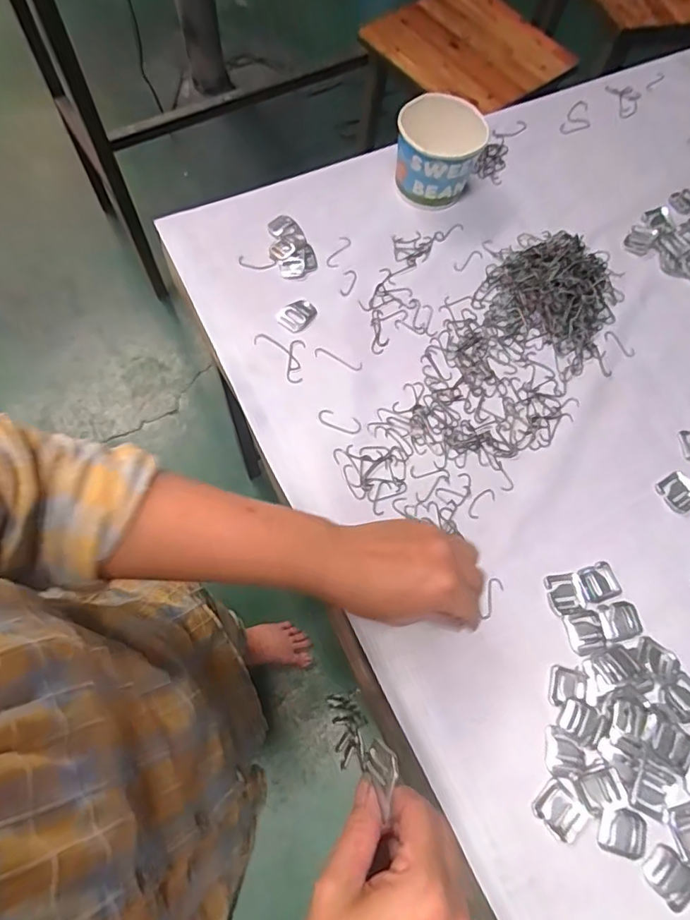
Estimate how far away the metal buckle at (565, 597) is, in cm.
45.5
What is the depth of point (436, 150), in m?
0.543
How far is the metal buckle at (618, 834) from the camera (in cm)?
39.4
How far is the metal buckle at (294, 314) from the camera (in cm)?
54.0
